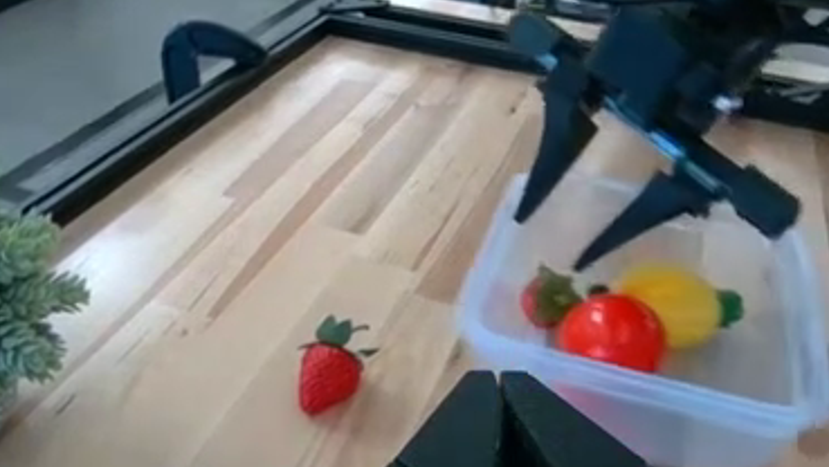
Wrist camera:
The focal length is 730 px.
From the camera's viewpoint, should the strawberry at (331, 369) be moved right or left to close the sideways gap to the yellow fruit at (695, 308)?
right
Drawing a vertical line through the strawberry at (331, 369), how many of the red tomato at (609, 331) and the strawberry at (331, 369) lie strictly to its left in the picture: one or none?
none
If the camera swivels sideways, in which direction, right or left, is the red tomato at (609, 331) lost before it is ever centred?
left
